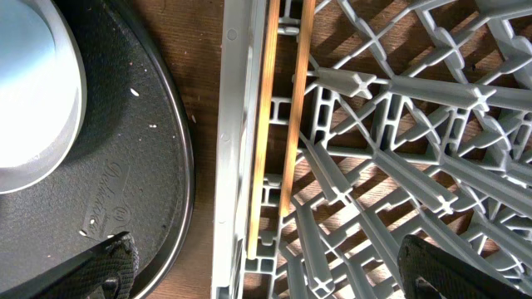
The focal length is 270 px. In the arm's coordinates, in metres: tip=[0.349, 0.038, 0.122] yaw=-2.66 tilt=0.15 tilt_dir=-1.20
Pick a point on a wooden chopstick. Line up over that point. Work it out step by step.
Wooden chopstick: at (291, 140)
Going straight down, the gripper lands at: (262, 156)
Error right in the picture ≈ 0.022 m
Error up in the picture ≈ 0.011 m
Picture right, in the arm's axes = (cos(yaw), sin(yaw)) = (cos(-2.66), sin(-2.66)) = (-0.886, -0.463)
Picture up, in the arm's axes = (-sin(yaw), cos(yaw)) = (0.463, -0.886)
Move = error right × picture right + error up × picture up = 0.022 × (-0.886, -0.463) + 0.011 × (0.463, -0.886) = (-0.014, -0.020) m
Goal = tip + move = (0.349, 0.038) + (-0.014, -0.020) = (0.335, 0.018) m
Distance to move = √((-0.014)² + (-0.020)²) = 0.024 m
Lined up to begin with (within 0.02 m)? 0.024 ≥ 0.02, so no
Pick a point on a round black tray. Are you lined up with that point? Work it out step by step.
Round black tray: at (119, 188)
Going straight down, the gripper lands at: (262, 156)
Error right in the picture ≈ -0.121 m
Error up in the picture ≈ -0.035 m
Picture right, in the arm's axes = (cos(yaw), sin(yaw)) = (cos(-2.66), sin(-2.66)) = (-0.886, -0.463)
Picture up, in the arm's axes = (-sin(yaw), cos(yaw)) = (0.463, -0.886)
Move = error right × picture right + error up × picture up = -0.121 × (-0.886, -0.463) + (-0.035) × (0.463, -0.886) = (0.091, 0.087) m
Goal = tip + move = (0.349, 0.038) + (0.091, 0.087) = (0.440, 0.125) m
Distance to move = √(0.091² + 0.087²) = 0.126 m
Lined up (within 0.02 m)? 0.126 ≥ 0.02, so no
